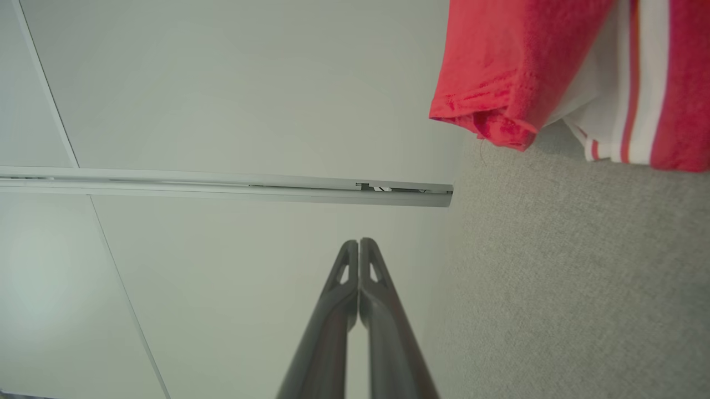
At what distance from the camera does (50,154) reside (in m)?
0.713

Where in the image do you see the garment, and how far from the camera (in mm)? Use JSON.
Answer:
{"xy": [498, 67], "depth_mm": 147}

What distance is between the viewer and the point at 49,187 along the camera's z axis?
743 millimetres

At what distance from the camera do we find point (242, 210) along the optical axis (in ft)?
2.560

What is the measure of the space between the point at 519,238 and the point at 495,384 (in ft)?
0.441

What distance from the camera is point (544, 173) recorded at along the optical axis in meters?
0.194

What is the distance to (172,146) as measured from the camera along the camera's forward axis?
27.71 inches

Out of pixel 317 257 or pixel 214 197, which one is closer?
pixel 214 197

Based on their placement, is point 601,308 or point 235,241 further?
point 235,241

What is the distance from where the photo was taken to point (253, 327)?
3.162 feet

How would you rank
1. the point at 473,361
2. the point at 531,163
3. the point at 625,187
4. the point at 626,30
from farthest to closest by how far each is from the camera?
1. the point at 473,361
2. the point at 531,163
3. the point at 625,187
4. the point at 626,30

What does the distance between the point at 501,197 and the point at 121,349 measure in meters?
1.388

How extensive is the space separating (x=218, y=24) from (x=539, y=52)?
706 millimetres

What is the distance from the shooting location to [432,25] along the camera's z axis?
1.892 ft

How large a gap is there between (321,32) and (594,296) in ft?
2.180

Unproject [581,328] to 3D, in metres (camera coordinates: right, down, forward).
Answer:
(0.135, 0.063, 0.154)

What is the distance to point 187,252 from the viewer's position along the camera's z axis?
840 millimetres

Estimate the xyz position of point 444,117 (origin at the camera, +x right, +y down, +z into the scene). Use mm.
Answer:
(72, -81, 211)
